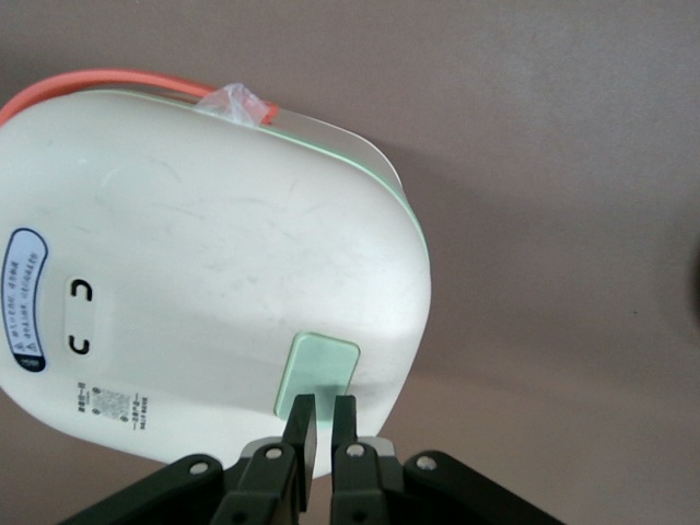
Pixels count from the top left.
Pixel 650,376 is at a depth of 37.0 cm.
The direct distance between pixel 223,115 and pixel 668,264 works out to 34.9 cm.
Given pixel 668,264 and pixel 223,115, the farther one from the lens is pixel 668,264.
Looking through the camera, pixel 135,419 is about 17.9 cm away.
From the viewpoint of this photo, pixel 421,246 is 16.4 cm away.
